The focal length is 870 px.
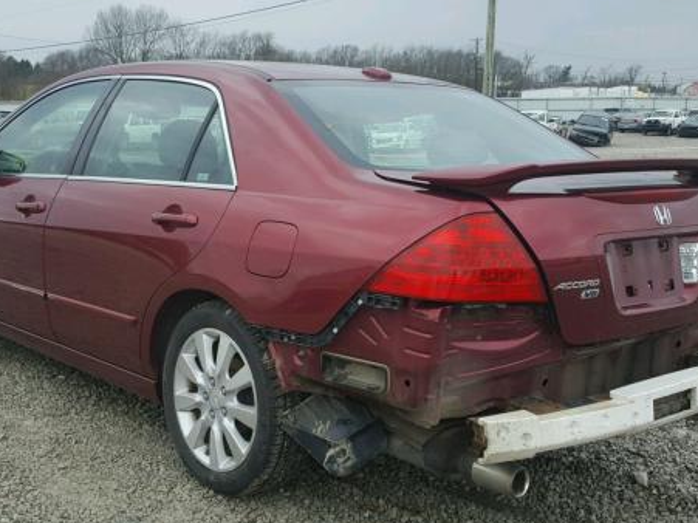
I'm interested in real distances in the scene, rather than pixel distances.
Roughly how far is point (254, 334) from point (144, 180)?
96cm

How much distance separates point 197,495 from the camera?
10.8 ft

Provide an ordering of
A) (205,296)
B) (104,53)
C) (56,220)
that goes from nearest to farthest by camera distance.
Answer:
(205,296) → (56,220) → (104,53)

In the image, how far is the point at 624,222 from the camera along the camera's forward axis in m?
2.86

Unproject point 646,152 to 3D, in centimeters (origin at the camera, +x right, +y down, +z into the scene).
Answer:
(1016, -373, 3025)

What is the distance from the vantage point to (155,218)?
3.37 metres

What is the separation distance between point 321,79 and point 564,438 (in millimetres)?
1834

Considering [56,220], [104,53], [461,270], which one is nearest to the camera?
[461,270]

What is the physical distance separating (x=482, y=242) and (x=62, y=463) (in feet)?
6.71

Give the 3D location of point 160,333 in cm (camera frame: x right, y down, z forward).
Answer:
(-77, 29, 350)

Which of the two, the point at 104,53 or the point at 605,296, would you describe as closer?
the point at 605,296

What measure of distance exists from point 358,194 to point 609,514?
5.14ft

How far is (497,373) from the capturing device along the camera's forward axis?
2.64m

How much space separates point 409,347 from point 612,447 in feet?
5.78

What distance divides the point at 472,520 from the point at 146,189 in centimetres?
181

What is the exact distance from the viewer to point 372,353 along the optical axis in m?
2.66

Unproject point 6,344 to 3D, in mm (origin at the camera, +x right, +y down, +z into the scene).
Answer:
(-2068, 500, 5166)

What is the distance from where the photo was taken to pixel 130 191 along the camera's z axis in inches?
140

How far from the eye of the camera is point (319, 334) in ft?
9.12

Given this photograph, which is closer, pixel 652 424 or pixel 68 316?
pixel 652 424

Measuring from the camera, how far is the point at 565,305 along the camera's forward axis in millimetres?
2695

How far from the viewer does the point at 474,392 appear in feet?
8.63

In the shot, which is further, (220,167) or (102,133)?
(102,133)
